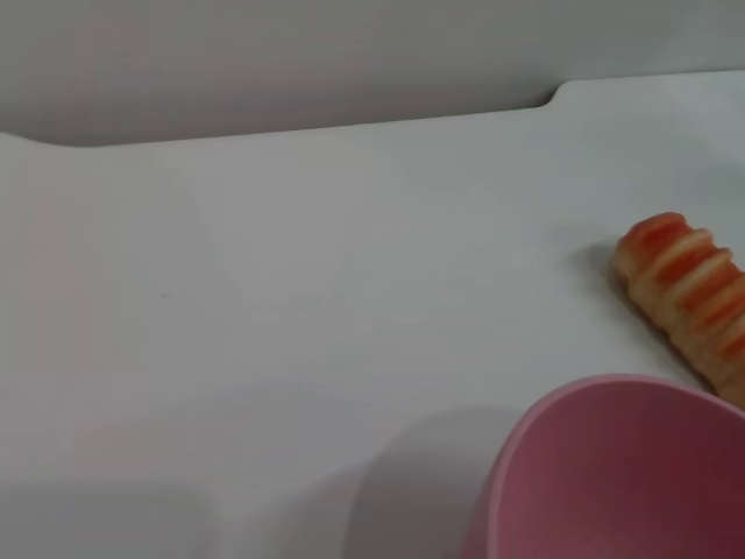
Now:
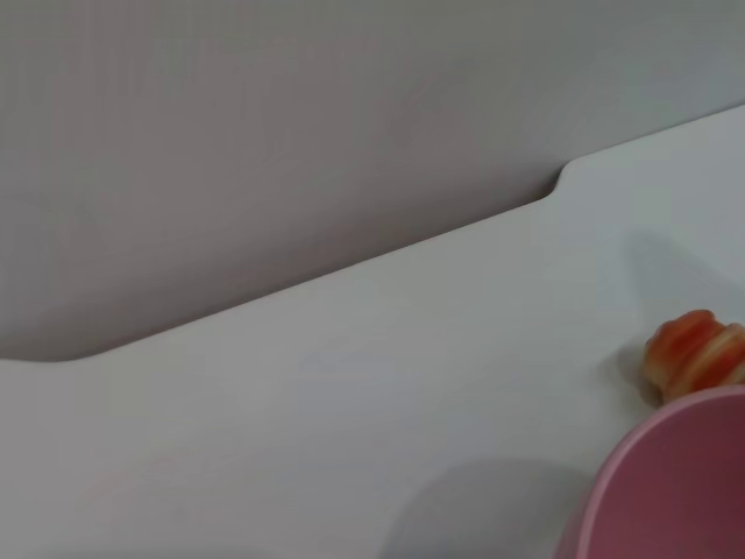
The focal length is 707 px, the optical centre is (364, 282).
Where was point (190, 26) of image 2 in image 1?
out of view
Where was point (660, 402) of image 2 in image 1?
[624, 292]
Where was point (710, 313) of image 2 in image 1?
[682, 217]
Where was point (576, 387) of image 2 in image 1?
[548, 267]
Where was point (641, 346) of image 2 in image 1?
[613, 242]
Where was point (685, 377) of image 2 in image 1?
[652, 269]
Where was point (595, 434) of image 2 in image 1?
[560, 308]
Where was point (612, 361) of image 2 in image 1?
[584, 253]
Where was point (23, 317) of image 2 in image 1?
[23, 92]
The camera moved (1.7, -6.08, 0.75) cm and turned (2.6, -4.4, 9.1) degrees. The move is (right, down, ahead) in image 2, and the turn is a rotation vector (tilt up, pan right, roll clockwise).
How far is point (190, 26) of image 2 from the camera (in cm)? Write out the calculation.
Same point in image 1: out of view, so can't triangulate
Depth ≈ 26.7 cm
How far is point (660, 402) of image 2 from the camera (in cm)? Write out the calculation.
Same point in image 1: (624, 292)
Lens distortion: small
Corrected for the turn = (624, 292) rotated by (-2.6, 4.4, -9.1) degrees = (688, 278)
Parallax in y = 278 - 402 = -124 px
Pixels from centre = 278 - 282 = -4 px
Depth = (focal length * move down - pixels from centre * move ahead) / parallax = (707 * (-6.08) - (-4) * 0.75) / (-124) = (-4298.56 - (-3)) / (-124) = -4295.56 / (-124) = 34.6 cm
